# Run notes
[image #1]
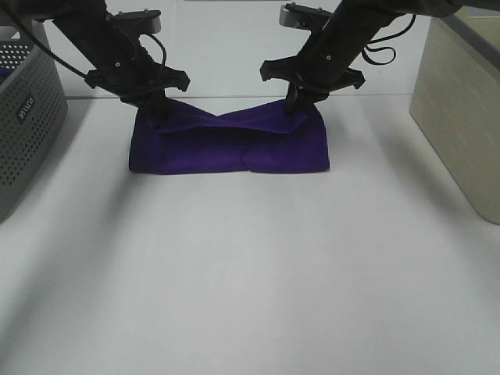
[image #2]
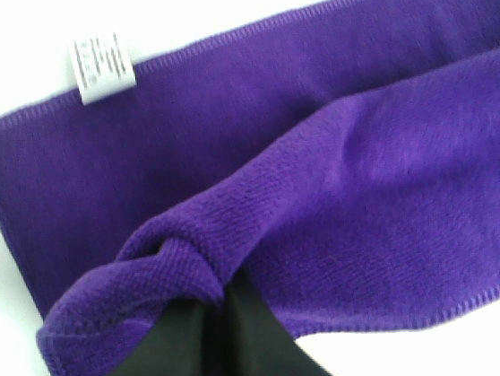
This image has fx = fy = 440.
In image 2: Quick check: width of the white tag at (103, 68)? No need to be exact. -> About 25 millimeters, judging by the image.
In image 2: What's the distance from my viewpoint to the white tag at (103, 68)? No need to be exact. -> 200 millimeters.
